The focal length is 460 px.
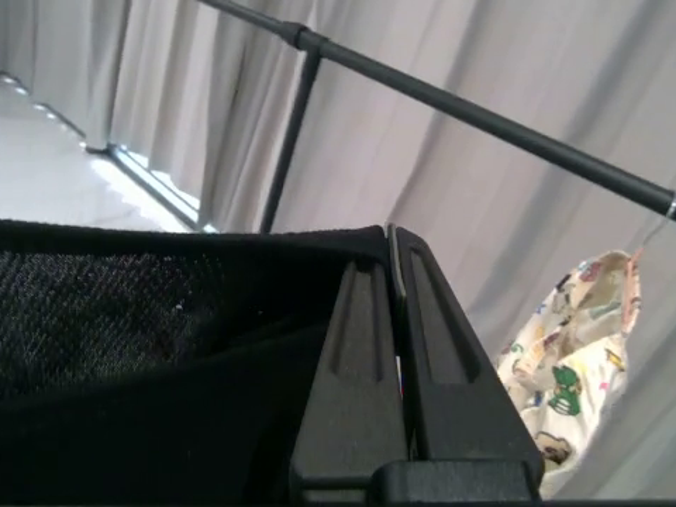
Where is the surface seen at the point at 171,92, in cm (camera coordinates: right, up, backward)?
(-84.6, 82.0, -232.9)

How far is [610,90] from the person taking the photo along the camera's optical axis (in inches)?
44.62

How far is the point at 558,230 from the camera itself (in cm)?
128.7

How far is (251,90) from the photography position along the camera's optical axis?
1883mm

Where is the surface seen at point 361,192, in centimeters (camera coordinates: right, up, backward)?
(8.5, 22.3, -165.8)

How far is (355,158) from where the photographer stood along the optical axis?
1.65 m

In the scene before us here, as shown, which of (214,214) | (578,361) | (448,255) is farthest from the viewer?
(214,214)

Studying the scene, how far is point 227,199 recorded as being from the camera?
212.2 centimetres

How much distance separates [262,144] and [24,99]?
2.16m

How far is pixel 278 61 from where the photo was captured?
1.78 meters

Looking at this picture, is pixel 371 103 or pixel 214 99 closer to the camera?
pixel 371 103

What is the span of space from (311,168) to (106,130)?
1.61 metres

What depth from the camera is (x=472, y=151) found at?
4.568ft

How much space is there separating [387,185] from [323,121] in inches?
14.14

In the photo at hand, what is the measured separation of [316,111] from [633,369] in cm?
131.1

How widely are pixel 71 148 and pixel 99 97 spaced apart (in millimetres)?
341

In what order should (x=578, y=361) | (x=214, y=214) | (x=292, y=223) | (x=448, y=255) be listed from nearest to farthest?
(x=578, y=361) → (x=448, y=255) → (x=292, y=223) → (x=214, y=214)

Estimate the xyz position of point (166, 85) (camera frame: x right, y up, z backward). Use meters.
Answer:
(-0.861, 0.850, -2.312)

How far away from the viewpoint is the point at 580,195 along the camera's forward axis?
1.23 metres

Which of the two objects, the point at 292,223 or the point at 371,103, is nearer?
the point at 371,103

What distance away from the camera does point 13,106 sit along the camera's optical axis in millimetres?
2885

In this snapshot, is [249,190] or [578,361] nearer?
[578,361]

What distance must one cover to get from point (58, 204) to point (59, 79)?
1141mm
